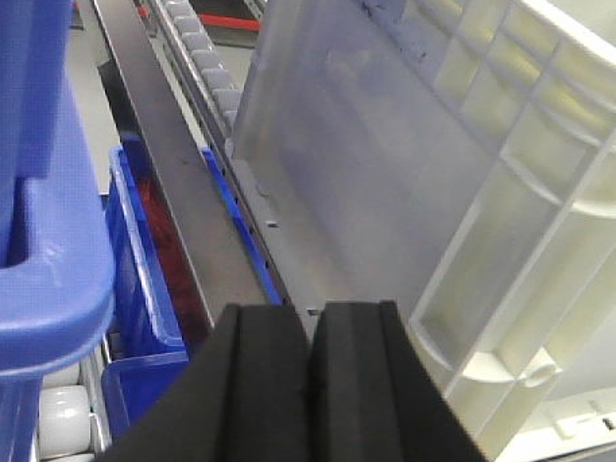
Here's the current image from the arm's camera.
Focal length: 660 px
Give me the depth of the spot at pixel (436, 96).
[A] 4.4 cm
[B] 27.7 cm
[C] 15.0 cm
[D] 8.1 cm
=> [B] 27.7 cm
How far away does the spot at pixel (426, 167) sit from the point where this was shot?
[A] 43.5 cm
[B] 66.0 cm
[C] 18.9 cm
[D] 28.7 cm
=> [D] 28.7 cm
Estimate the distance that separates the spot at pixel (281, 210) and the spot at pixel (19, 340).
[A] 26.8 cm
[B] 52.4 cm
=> [A] 26.8 cm
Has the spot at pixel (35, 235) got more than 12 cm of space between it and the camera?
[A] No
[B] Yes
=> [B] Yes
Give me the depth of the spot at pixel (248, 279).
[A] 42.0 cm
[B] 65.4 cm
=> [A] 42.0 cm
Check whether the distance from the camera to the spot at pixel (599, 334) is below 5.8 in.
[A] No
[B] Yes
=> [A] No
